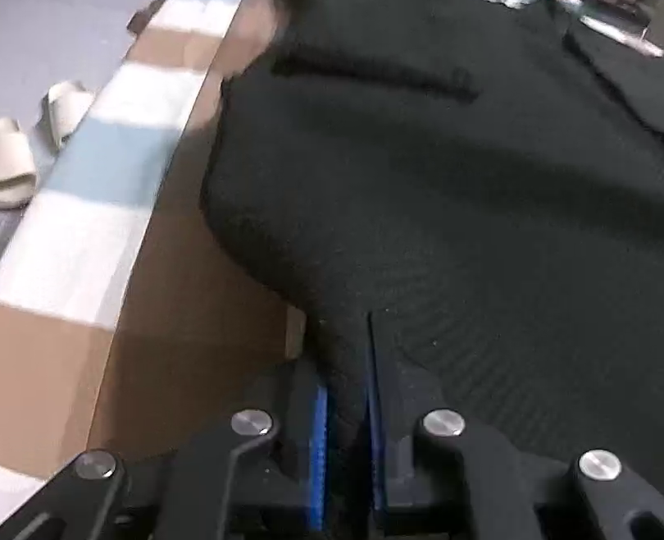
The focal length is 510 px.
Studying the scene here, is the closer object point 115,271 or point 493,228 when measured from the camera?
point 115,271

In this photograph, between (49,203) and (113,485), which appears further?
(49,203)

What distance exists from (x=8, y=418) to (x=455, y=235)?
0.245 metres

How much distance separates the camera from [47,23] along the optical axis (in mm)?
1532

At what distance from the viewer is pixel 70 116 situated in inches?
40.11

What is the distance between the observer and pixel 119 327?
0.198 metres

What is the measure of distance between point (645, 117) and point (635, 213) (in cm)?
18.3

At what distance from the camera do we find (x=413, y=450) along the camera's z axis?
8.4 cm

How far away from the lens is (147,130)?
0.286 meters

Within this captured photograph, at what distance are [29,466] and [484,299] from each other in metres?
0.225

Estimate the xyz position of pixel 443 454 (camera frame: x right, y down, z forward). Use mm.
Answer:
(18, 31, 81)

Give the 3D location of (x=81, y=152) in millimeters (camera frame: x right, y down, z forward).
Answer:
(-143, -63, 263)

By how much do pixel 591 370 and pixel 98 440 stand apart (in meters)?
0.237

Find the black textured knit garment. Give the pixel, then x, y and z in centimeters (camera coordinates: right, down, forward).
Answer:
(569,253), at (15.2, -0.8, 30.8)

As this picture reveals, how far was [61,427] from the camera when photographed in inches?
6.44

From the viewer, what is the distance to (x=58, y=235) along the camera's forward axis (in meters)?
0.221

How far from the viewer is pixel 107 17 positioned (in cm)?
163.0

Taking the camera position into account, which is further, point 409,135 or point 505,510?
point 409,135
